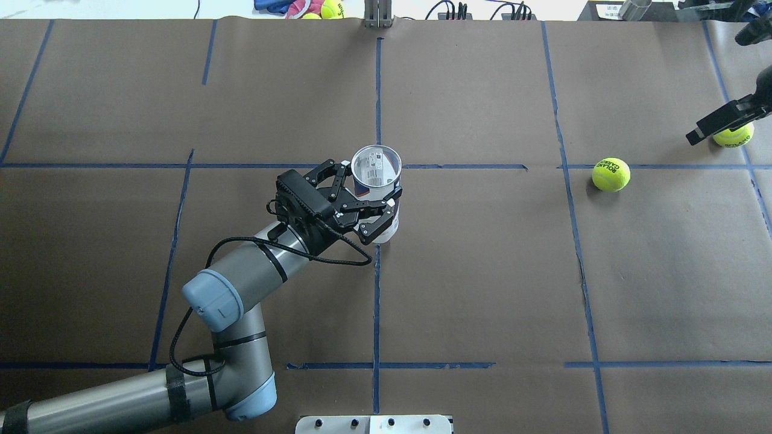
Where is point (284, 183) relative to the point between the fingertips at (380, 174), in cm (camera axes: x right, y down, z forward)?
-11.7, 2.5, -14.1
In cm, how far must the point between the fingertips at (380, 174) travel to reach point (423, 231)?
22.1
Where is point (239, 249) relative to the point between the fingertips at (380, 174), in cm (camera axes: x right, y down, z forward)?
-17.9, 10.9, -12.7
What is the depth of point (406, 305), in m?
0.796
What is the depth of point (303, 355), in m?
0.760
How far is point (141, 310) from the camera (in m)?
0.787
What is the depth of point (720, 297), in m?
0.804
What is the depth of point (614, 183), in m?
0.838
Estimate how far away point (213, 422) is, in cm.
71.7
